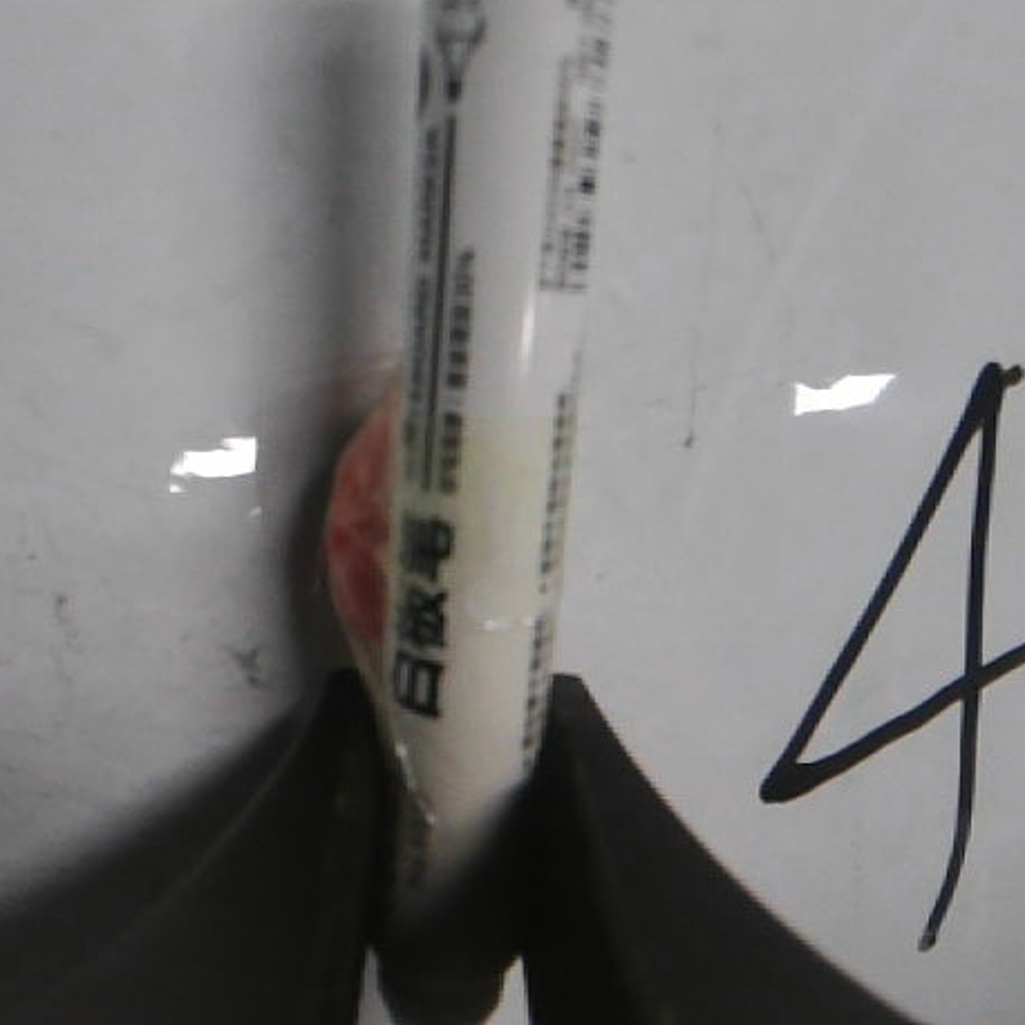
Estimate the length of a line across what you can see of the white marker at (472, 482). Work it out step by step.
True size ≈ 1.7 cm
Opposite edges: (394, 476), (568, 491)
Apparent size = √((568 − 394)² + (491 − 476)²) = 175 px
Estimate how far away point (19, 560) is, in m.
0.100
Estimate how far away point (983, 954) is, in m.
0.173
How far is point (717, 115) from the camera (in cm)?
12.7
